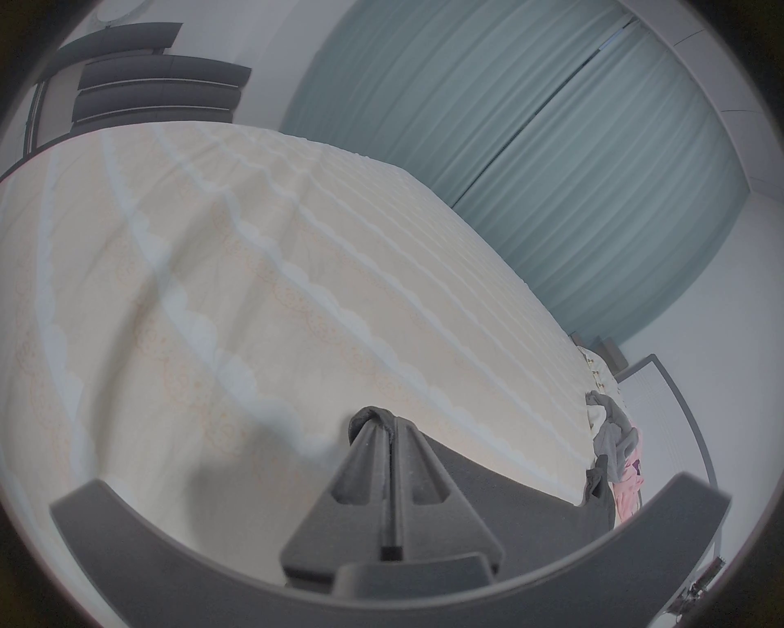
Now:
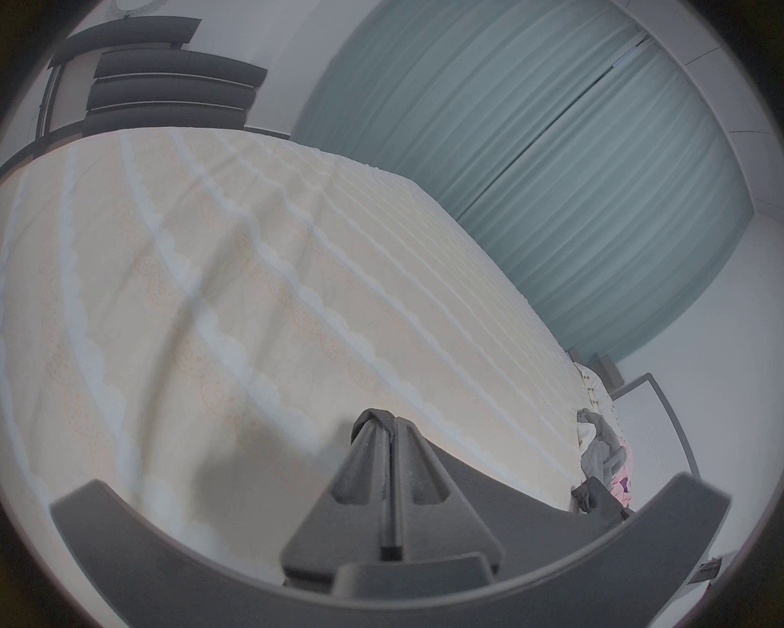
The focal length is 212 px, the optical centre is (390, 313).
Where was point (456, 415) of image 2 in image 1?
[466, 400]
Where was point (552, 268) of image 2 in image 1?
[550, 251]
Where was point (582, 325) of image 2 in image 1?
[584, 308]
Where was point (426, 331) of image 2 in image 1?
[426, 310]
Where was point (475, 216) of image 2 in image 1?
[469, 203]
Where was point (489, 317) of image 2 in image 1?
[491, 299]
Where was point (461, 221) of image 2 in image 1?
[456, 208]
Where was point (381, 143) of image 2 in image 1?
[370, 135]
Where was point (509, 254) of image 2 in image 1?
[506, 239]
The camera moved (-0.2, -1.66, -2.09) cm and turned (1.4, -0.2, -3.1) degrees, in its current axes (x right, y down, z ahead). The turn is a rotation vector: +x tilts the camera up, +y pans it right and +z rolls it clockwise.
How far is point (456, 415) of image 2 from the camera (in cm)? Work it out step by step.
Match in image 1: (466, 400)
Lens distortion: too large to triangulate
Depth ≈ 19.1 cm
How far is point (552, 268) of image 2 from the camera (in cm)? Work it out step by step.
Match in image 1: (550, 251)
Lens distortion: too large to triangulate
Depth ≈ 117.3 cm
